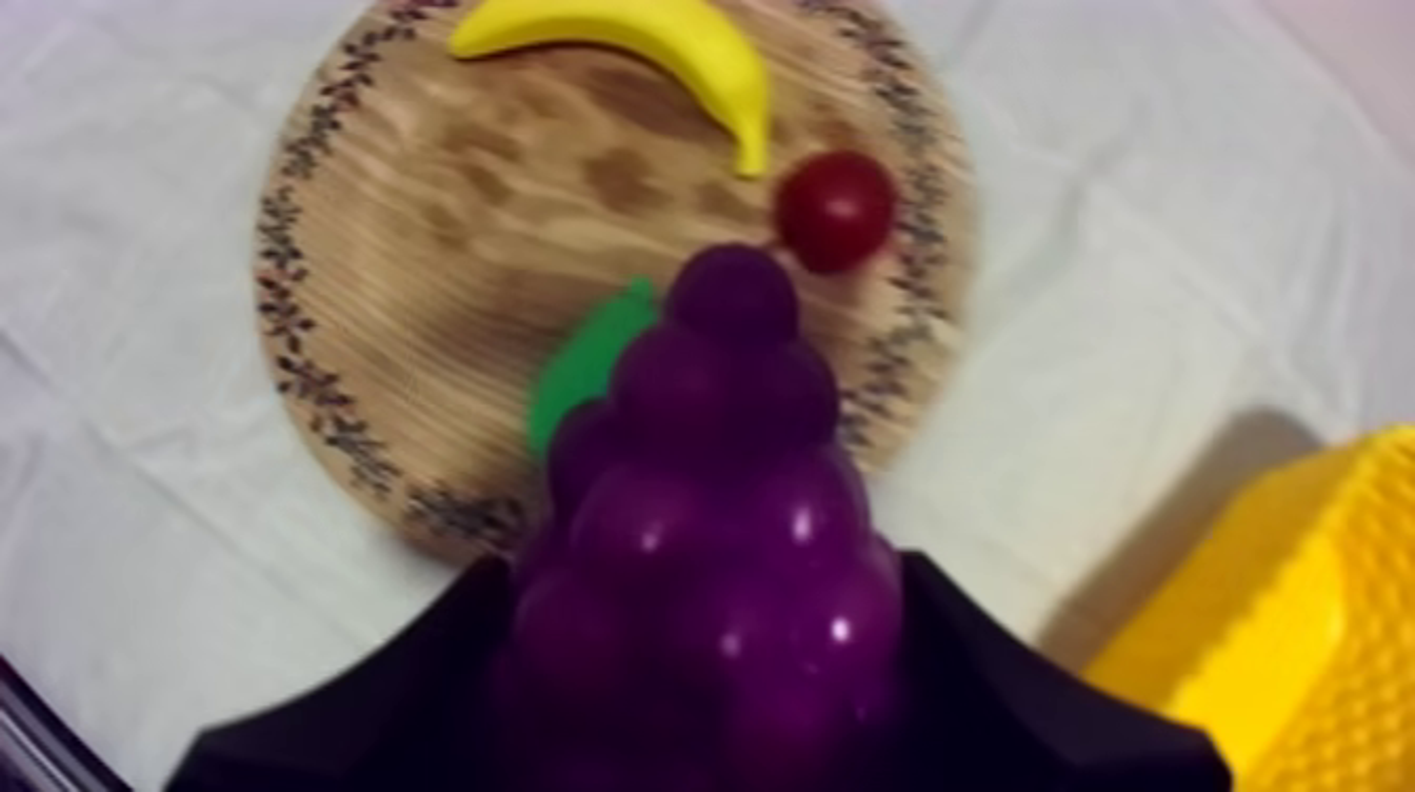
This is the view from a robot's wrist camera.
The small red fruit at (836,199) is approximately 0.046 m in width.
